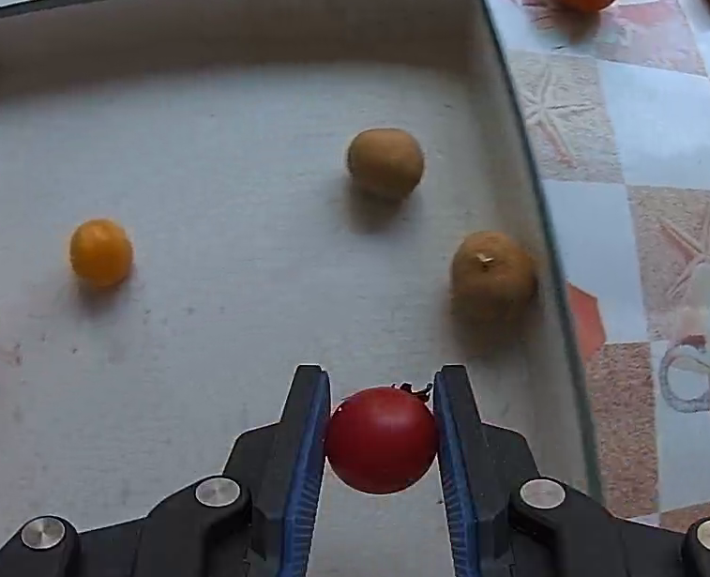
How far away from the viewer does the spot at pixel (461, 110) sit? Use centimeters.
I'd estimate 21.3 centimeters.
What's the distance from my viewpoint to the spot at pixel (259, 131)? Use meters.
That's 0.203 meters.
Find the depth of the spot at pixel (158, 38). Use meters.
Its depth is about 0.207 meters.
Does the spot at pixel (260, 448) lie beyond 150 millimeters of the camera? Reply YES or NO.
NO
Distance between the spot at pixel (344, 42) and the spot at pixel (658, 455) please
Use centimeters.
About 19.9 centimeters apart.
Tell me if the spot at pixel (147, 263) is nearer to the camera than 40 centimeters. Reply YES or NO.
YES
